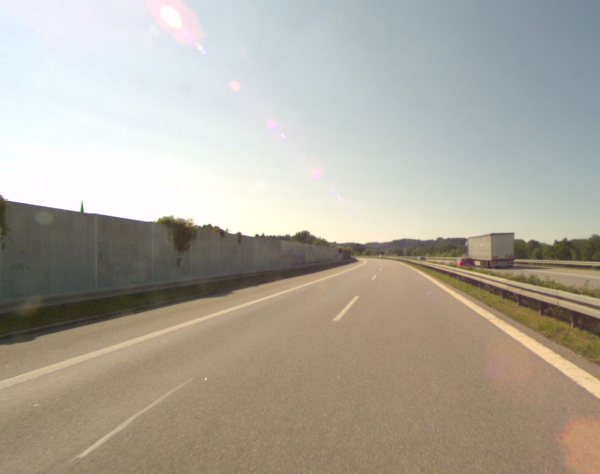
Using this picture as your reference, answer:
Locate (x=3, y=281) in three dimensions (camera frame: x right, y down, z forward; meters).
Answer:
(-7.77, 1.26, 14.32)

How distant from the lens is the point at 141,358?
853 cm

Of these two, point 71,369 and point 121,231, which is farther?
point 121,231

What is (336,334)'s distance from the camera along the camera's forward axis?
31.0 ft

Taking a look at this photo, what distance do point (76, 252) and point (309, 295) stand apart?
836 centimetres

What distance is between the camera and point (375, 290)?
1983 cm

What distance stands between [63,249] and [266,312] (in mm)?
7050

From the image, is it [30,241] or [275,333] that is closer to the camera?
[275,333]

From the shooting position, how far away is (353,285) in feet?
78.3

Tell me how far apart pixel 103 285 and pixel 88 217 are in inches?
101

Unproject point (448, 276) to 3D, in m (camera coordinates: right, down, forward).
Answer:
(9.95, 2.56, 27.80)

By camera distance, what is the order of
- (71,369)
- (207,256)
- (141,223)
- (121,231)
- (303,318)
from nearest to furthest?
(71,369)
(303,318)
(121,231)
(141,223)
(207,256)

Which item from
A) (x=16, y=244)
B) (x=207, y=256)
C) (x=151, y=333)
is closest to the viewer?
(x=151, y=333)

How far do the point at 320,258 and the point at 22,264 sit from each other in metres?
55.0

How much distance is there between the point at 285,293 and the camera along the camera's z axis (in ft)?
68.3

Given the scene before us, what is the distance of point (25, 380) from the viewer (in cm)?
751

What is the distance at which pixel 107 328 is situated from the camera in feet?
41.8

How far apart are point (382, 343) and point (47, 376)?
5229 millimetres

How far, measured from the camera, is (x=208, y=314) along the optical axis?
14.5 m

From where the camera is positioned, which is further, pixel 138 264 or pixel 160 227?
pixel 160 227

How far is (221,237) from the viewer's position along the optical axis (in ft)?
98.7

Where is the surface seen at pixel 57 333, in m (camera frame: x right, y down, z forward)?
(-5.58, 2.36, 12.28)

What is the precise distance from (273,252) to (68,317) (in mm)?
28775
